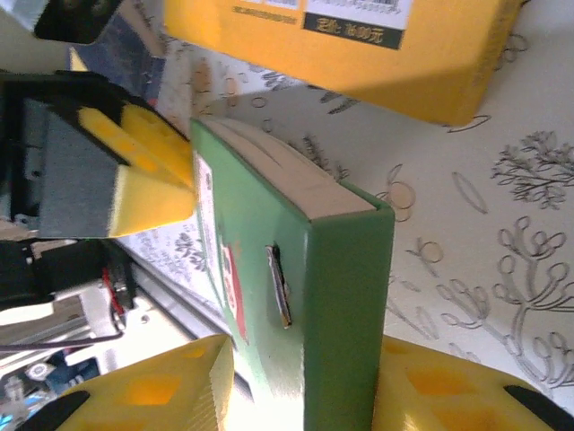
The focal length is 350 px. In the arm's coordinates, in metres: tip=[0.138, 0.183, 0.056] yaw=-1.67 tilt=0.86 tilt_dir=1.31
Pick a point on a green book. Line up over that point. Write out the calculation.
Green book: at (331, 296)
Where the gripper would land: (294, 348)
Gap right in the picture ≈ 0.023 m
Gap up in the picture ≈ 0.030 m
Picture right, in the arm's axes = (cos(yaw), sin(yaw)) = (cos(-1.67), sin(-1.67)) = (-0.099, -0.995)
Picture up, in the arm's axes = (-sin(yaw), cos(yaw)) = (0.995, -0.099)
Move = gap right × picture right + gap up × picture up = 0.023 × (-0.099, -0.995) + 0.030 × (0.995, -0.099) = (0.028, -0.026) m
New position = tip + move = (0.138, 0.183) + (0.028, -0.026) = (0.166, 0.157) m
Distance to move = √(0.028² + (-0.026)²) = 0.038 m
Already lined up (within 0.02 m)? 0.038 ≥ 0.02, so no
